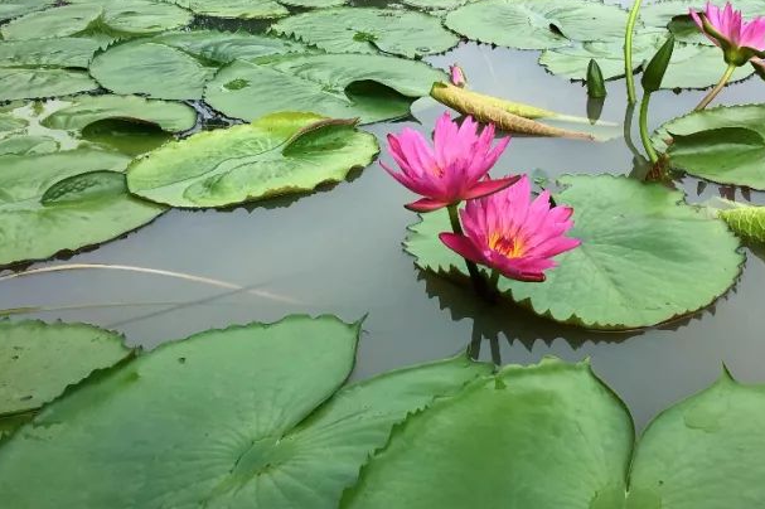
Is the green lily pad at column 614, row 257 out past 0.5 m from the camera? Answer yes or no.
yes

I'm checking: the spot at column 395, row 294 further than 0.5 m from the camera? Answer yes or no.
yes

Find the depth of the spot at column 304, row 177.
1.237 m

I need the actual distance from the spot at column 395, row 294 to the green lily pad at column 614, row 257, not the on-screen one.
0.201 m

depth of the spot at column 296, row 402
0.891 m

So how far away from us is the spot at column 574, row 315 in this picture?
0.995 m

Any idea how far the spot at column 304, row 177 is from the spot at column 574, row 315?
0.381 m

